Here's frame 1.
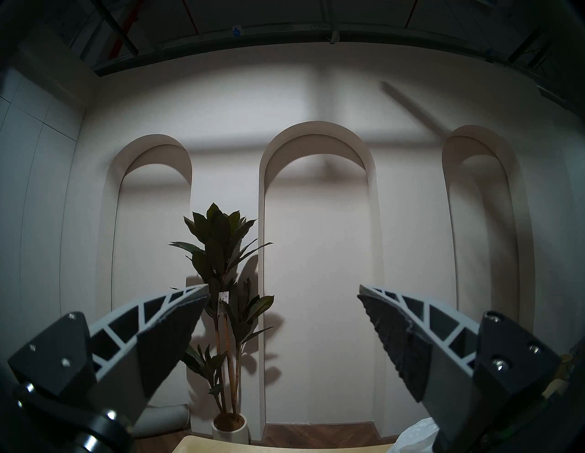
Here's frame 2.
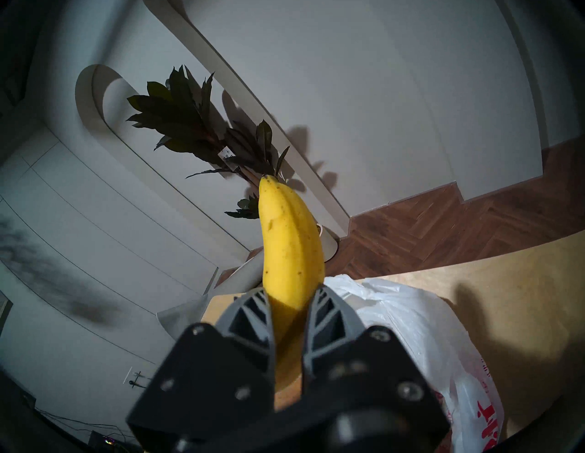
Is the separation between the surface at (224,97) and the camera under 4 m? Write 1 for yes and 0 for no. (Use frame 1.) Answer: 1
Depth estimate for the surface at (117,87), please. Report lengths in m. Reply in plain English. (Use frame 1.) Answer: Looks like 1.75 m.
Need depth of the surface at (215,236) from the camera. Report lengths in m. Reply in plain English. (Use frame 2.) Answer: Somewhere near 2.31 m.
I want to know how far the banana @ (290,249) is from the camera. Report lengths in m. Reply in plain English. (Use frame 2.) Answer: I'd estimate 0.11 m.
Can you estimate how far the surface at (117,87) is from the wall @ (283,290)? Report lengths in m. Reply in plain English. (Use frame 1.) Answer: They're about 2.38 m apart.
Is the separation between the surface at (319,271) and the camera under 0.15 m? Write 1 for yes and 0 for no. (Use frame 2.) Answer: 1
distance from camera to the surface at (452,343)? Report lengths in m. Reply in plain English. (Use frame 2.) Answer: Maybe 0.19 m.
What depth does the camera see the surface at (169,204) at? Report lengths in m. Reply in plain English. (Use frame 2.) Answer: That's 2.01 m.
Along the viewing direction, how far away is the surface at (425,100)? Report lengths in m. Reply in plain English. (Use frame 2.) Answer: Somewhere near 1.04 m.
